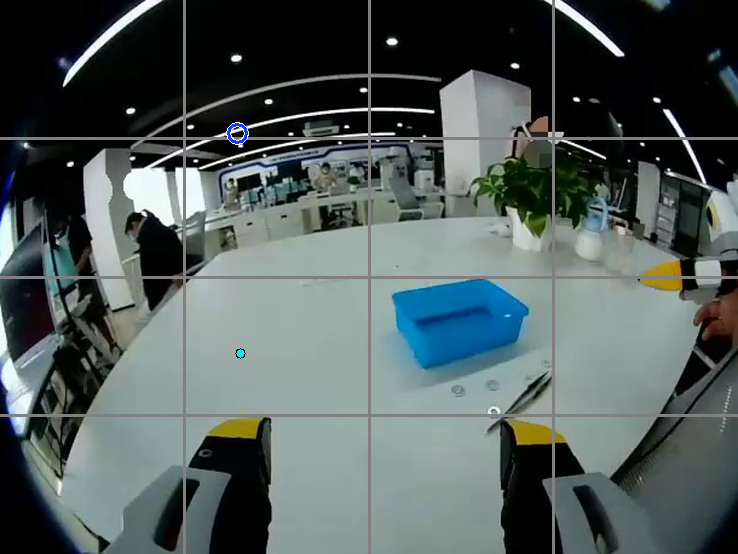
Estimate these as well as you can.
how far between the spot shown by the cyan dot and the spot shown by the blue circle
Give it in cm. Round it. About 549 cm apart.
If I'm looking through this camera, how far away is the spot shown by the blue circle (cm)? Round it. I'd say 412 cm.
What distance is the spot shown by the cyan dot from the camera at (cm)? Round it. Roughly 31 cm.
